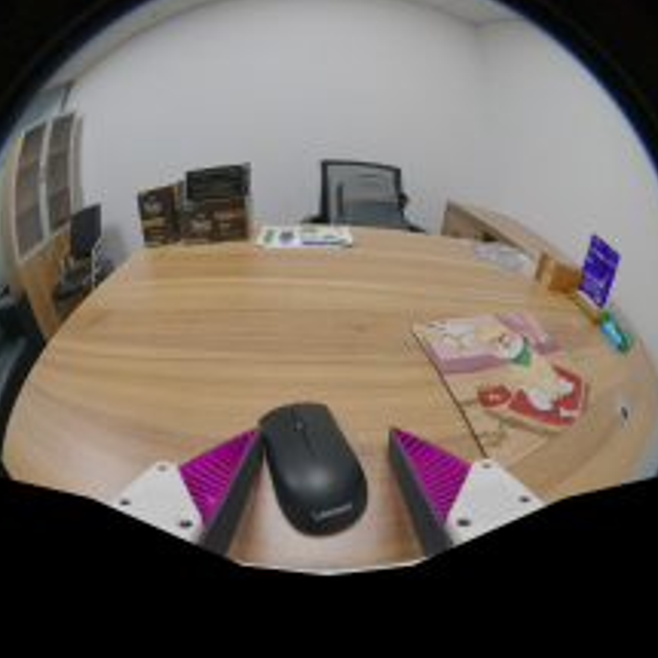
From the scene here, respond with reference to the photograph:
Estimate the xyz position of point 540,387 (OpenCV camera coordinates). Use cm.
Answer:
(25.7, 7.0, 24.3)

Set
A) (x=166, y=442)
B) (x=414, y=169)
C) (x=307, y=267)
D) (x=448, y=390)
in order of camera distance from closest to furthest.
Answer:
(x=166, y=442) → (x=448, y=390) → (x=307, y=267) → (x=414, y=169)

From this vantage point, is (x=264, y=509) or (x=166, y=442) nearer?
(x=264, y=509)

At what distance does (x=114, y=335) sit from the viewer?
0.28 m

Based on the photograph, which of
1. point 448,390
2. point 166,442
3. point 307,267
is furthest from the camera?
point 307,267

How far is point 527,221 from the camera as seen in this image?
114.1cm

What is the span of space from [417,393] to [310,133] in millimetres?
1689

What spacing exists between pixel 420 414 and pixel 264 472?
14.3 cm

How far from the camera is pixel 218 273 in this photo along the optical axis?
411 mm

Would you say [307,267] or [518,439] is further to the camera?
[307,267]

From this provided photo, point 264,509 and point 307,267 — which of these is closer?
point 264,509

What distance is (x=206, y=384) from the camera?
23.6 cm

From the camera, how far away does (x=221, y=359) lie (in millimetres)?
263

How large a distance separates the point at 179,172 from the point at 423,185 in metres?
1.68

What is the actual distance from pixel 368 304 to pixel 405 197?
1.03 m

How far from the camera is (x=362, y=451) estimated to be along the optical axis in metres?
0.19

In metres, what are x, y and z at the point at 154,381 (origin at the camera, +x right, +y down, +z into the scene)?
(-0.179, 0.053, 0.229)

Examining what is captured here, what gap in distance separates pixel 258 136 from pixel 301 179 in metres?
0.42

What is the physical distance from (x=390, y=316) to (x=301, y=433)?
21.0cm

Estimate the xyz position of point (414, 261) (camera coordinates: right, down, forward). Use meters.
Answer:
(0.165, -0.130, 0.488)

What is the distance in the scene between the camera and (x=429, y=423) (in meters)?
0.21

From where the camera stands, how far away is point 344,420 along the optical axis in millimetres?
217

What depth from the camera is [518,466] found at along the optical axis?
171 mm
